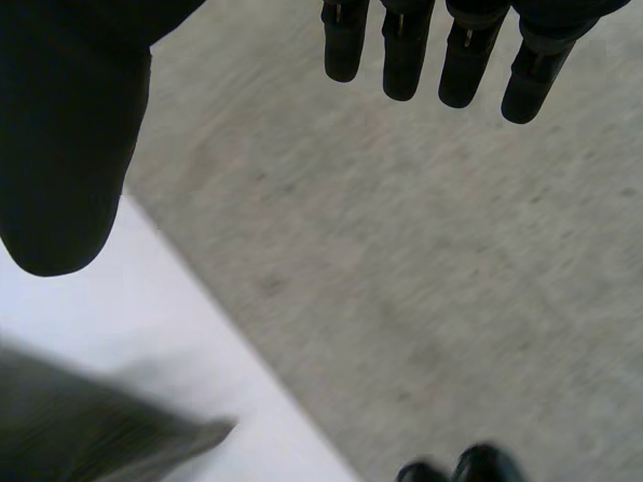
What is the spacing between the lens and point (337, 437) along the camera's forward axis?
504 millimetres

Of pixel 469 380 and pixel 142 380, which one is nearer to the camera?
pixel 142 380

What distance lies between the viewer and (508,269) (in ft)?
1.565

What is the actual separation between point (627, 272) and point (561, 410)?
16.8 centimetres

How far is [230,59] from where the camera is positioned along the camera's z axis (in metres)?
0.548

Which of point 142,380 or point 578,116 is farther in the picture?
point 578,116

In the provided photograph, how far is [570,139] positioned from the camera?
470 mm

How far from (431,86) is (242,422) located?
41.8 centimetres

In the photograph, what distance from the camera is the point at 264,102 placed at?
0.537 m

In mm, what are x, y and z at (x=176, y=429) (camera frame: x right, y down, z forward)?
(-106, 137, 308)

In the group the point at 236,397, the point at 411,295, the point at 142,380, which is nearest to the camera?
the point at 142,380

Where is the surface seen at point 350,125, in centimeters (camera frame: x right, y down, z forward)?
(3.5, -14.0, 51.7)

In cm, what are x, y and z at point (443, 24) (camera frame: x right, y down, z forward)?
(14.5, -25.7, 50.0)

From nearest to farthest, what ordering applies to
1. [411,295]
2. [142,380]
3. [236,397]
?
1. [142,380]
2. [236,397]
3. [411,295]

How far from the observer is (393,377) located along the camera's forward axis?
1.625 ft

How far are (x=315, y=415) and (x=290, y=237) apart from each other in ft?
0.712

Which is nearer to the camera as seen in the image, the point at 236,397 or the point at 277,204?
the point at 236,397

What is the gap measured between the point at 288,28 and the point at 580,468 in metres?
0.616

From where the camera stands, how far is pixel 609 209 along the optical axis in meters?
0.461

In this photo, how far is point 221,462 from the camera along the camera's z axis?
0.323 m

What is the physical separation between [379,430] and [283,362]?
0.138 m

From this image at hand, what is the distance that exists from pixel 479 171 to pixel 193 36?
404mm

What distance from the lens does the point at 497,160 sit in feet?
1.588
